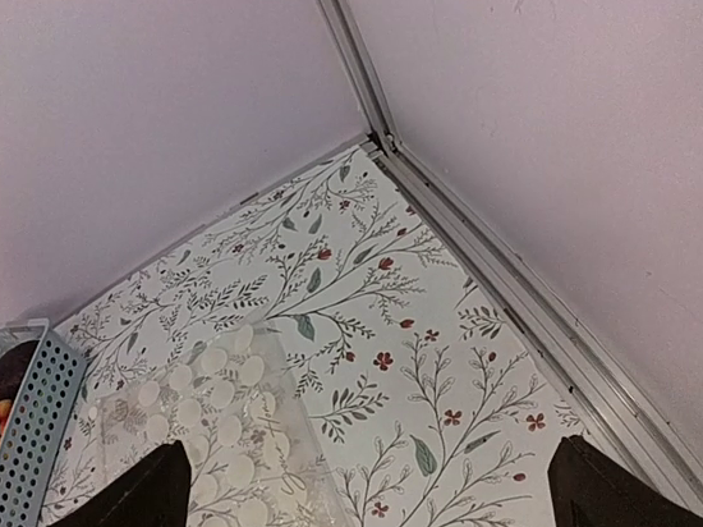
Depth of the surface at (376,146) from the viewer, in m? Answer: 0.586 m
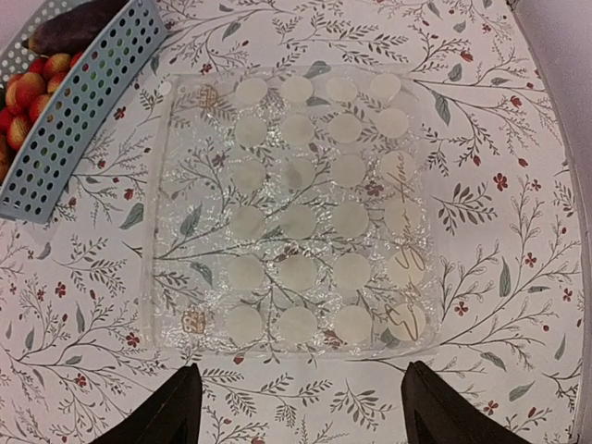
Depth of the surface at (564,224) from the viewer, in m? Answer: 0.241 m
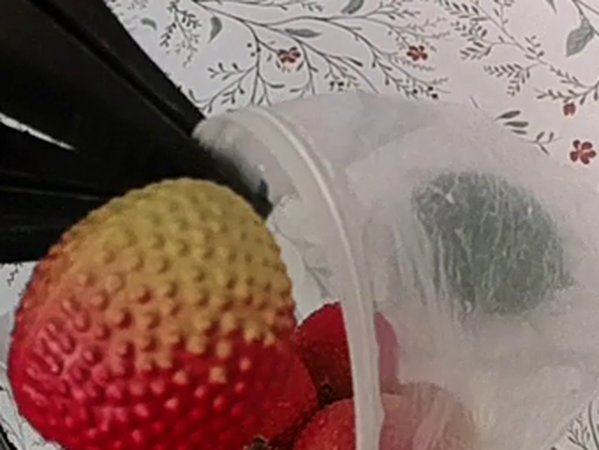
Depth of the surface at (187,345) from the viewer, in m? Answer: 0.068 m
